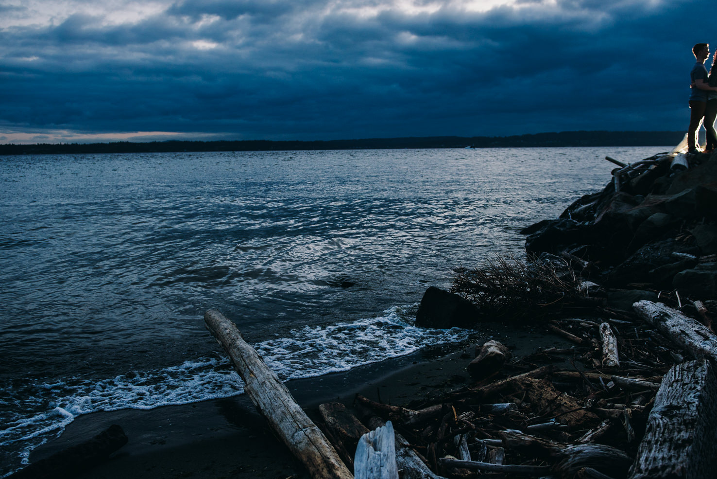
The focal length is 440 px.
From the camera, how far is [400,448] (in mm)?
3615

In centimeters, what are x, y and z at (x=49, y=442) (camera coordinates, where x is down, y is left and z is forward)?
(220, 335, 478)

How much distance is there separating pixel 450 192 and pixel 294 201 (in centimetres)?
1233

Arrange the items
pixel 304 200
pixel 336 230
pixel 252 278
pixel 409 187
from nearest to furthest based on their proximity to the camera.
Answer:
1. pixel 252 278
2. pixel 336 230
3. pixel 304 200
4. pixel 409 187

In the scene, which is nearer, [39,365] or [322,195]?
[39,365]

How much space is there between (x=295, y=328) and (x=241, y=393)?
244 centimetres

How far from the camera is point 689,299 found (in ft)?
22.6

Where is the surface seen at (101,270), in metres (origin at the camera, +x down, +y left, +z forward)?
(0.89, 7.23, 12.53)

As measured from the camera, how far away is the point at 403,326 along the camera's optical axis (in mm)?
8066

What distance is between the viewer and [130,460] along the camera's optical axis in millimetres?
4315

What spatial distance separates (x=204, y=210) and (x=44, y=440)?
2220 centimetres

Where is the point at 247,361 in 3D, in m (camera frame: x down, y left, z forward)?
(1.49, 1.35, 5.35)

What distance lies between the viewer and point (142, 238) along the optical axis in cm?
1738

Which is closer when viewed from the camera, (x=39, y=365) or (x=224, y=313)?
(x=39, y=365)

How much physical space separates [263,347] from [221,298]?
313cm

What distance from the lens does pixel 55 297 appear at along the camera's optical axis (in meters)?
10.0

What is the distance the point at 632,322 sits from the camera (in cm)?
659

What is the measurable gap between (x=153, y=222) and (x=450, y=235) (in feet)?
46.2

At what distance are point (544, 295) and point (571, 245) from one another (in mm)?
5132

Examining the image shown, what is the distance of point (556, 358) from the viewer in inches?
229

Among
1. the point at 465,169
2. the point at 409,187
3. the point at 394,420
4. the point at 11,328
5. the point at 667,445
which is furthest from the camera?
the point at 465,169

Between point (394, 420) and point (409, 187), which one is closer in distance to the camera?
point (394, 420)

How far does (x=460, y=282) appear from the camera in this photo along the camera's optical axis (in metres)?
8.25
